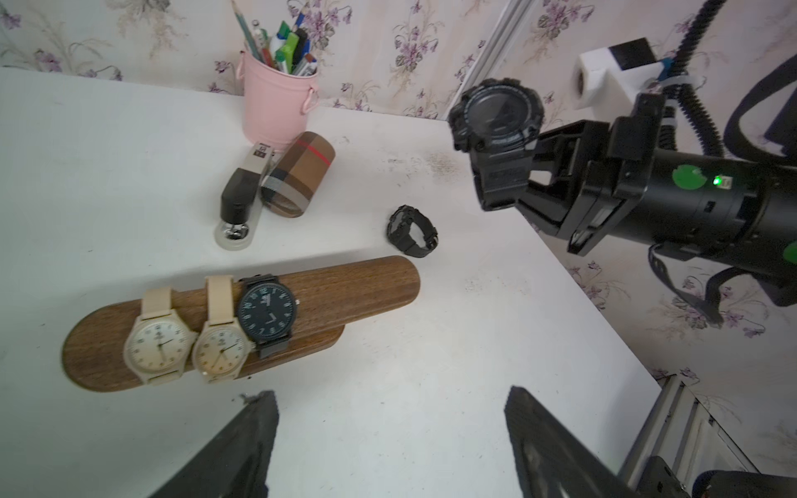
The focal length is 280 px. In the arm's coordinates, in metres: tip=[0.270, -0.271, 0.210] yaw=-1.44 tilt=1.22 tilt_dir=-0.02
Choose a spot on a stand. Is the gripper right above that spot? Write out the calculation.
Stand: at (345, 285)
Where the gripper would land: (300, 465)
Gap right in the image ≈ 0.001 m
Gap up in the image ≈ 0.115 m
Image right, in the arm's axes = (cos(yaw), sin(yaw)) = (cos(-1.44), sin(-1.44)) = (0.130, -0.991)
Image up, in the arm's axes = (-sin(yaw), cos(yaw)) = (0.991, 0.130)
Move = gap right · image right + gap up · image up = 0.001 · (0.130, -0.991) + 0.115 · (0.991, 0.130) = (0.114, 0.014) m
New position = tip + move = (0.270, -0.271) + (0.114, 0.014) = (0.384, -0.257) m
Length of the move = √(0.114² + 0.014²) = 0.115 m
Lined up (within 0.02 m)? 0.115 ≥ 0.02, so no
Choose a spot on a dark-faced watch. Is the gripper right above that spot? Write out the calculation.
Dark-faced watch: at (266, 312)
Where the gripper would land: (300, 465)
Gap right in the image ≈ -0.055 m
Gap up in the image ≈ 0.075 m
Image right, in the arm's axes = (cos(yaw), sin(yaw)) = (cos(-1.44), sin(-1.44)) = (0.130, -0.991)
Image up, in the arm's axes = (-sin(yaw), cos(yaw)) = (0.991, 0.130)
Move = gap right · image right + gap up · image up = -0.055 · (0.130, -0.991) + 0.075 · (0.991, 0.130) = (0.067, 0.064) m
New position = tip + move = (0.270, -0.271) + (0.067, 0.064) = (0.337, -0.207) m
Length of the move = √(0.067² + 0.064²) = 0.093 m
Lined up (within 0.02 m)? 0.093 ≥ 0.02, so no
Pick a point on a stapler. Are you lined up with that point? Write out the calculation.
Stapler: at (241, 202)
Where the gripper would land: (300, 465)
Gap right in the image ≈ -0.111 m
Gap up in the image ≈ 0.193 m
Image right, in the arm's axes = (cos(yaw), sin(yaw)) = (cos(-1.44), sin(-1.44)) = (0.130, -0.991)
Image up, in the arm's axes = (-sin(yaw), cos(yaw)) = (0.991, 0.130)
Move = gap right · image right + gap up · image up = -0.111 · (0.130, -0.991) + 0.193 · (0.991, 0.130) = (0.177, 0.135) m
New position = tip + move = (0.270, -0.271) + (0.177, 0.135) = (0.447, -0.136) m
Length of the move = √(0.177² + 0.135²) = 0.223 m
Lined up (within 0.02 m)? 0.223 ≥ 0.02, so no
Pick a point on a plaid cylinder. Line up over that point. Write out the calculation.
Plaid cylinder: at (297, 177)
Where the gripper would land: (300, 465)
Gap right in the image ≈ -0.072 m
Gap up in the image ≈ 0.282 m
Image right, in the arm's axes = (cos(yaw), sin(yaw)) = (cos(-1.44), sin(-1.44)) = (0.130, -0.991)
Image up, in the arm's axes = (-sin(yaw), cos(yaw)) = (0.991, 0.130)
Move = gap right · image right + gap up · image up = -0.072 · (0.130, -0.991) + 0.282 · (0.991, 0.130) = (0.270, 0.108) m
New position = tip + move = (0.270, -0.271) + (0.270, 0.108) = (0.540, -0.163) m
Length of the move = √(0.270² + 0.108²) = 0.291 m
Lined up already (within 0.02 m)? 0.291 ≥ 0.02, so no
